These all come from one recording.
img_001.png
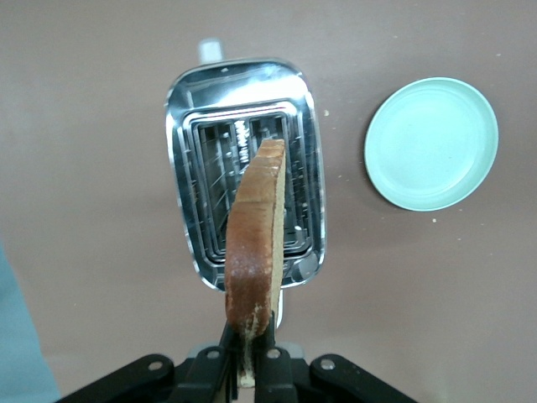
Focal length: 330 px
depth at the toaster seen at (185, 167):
33.1 centimeters
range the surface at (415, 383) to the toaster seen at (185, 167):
60.8 centimeters
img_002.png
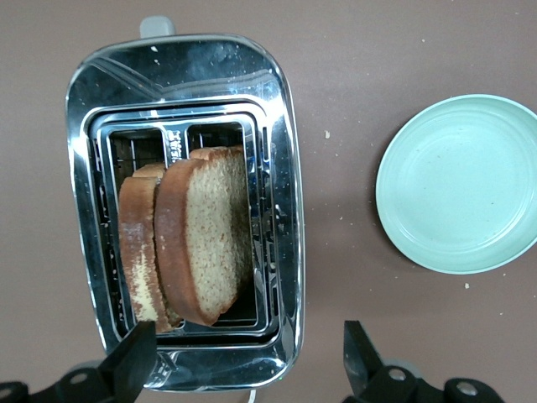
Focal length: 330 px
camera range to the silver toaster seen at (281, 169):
20.6 centimeters
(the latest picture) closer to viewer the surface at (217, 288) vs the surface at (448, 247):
the surface at (217, 288)
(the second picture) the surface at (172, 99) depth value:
20.1 centimeters
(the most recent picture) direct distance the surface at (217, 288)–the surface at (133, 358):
7.9 centimeters
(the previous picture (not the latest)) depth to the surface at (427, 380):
62.5 centimeters
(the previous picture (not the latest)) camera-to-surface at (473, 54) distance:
47.3 centimeters
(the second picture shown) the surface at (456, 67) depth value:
35.5 centimeters
